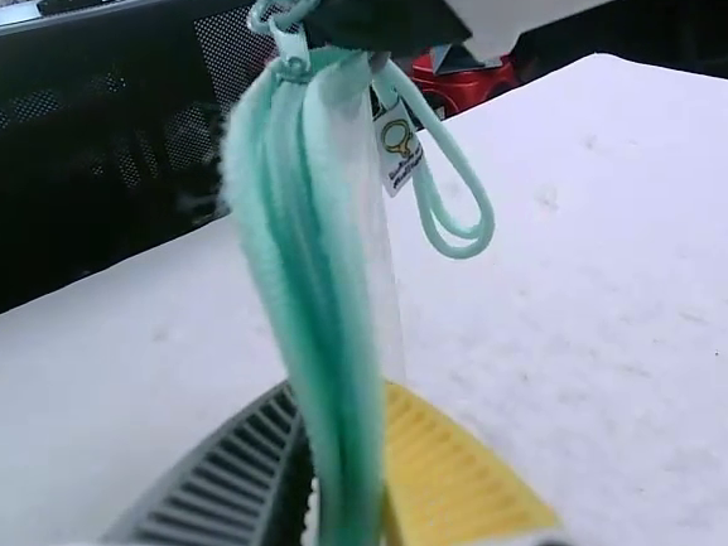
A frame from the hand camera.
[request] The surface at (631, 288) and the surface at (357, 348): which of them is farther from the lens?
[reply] surface at (631, 288)
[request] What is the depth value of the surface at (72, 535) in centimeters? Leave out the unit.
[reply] 28.6
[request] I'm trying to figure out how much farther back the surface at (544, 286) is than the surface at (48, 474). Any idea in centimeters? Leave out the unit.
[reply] 5.5
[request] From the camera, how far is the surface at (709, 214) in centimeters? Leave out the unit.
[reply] 40.4
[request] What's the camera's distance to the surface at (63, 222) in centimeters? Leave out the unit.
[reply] 59.9
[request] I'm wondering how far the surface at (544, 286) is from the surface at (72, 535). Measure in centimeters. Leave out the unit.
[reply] 30.2
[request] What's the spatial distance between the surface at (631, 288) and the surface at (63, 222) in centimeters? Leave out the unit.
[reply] 54.1
